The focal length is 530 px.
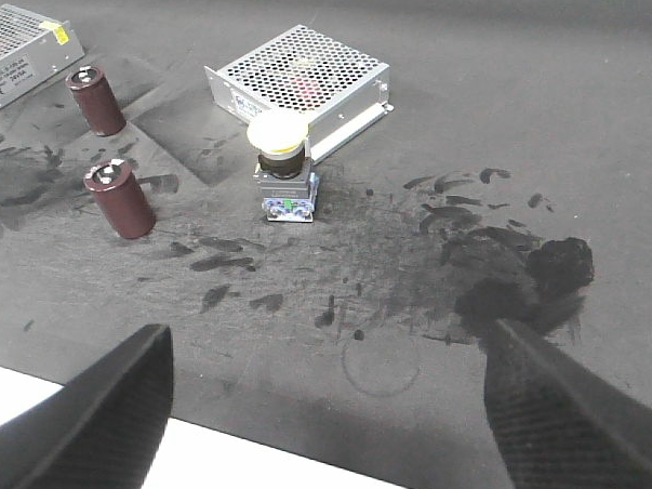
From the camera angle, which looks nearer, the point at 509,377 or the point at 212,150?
the point at 509,377

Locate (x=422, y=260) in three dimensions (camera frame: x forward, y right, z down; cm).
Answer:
(35.1, 6.3, 1.0)

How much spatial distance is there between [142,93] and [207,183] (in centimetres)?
15.1

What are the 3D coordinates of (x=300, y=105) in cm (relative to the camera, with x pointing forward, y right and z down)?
(40.9, -2.0, -10.7)

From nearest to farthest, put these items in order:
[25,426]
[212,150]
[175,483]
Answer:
[25,426], [175,483], [212,150]

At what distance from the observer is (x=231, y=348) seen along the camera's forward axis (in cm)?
32.3

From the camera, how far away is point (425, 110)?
449mm

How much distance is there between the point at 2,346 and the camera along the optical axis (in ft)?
1.11

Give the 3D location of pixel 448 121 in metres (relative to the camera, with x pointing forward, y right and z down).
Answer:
(0.438, 0.101, -0.101)

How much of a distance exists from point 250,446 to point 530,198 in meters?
0.25

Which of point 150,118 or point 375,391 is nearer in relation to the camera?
point 375,391

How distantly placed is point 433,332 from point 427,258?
0.182 feet

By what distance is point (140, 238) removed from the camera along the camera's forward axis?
1.262 ft

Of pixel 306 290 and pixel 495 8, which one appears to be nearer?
pixel 306 290

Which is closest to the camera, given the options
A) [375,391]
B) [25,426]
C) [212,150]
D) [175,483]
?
[25,426]

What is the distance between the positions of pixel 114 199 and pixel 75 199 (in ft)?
0.27

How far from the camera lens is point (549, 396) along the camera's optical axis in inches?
3.44

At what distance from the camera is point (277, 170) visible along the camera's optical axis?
0.35 m

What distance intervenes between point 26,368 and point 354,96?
28.9 centimetres

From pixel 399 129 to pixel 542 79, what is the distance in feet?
0.46

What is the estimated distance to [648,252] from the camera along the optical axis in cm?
34.1

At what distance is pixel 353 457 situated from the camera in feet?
0.91

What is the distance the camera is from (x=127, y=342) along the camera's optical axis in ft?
0.34
